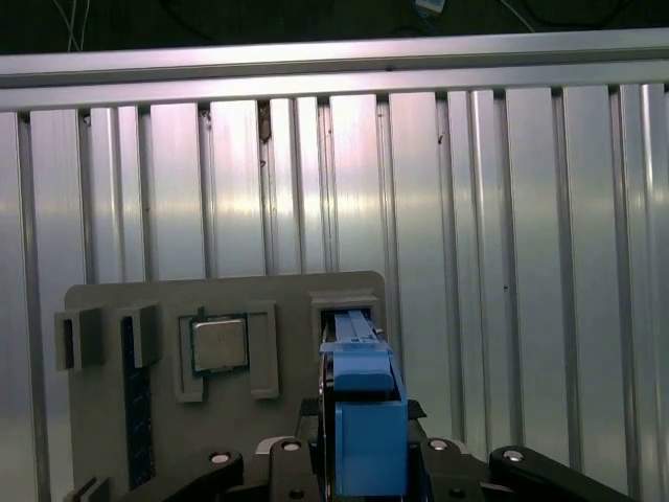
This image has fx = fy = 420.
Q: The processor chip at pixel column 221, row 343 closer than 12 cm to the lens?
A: No.
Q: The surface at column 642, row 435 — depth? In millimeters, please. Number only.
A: 283
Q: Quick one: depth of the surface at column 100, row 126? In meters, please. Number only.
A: 0.275
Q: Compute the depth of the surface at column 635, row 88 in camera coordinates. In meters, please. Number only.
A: 0.282
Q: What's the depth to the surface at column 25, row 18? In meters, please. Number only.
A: 1.107
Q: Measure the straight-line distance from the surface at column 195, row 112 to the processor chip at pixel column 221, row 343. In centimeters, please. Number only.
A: 15.3
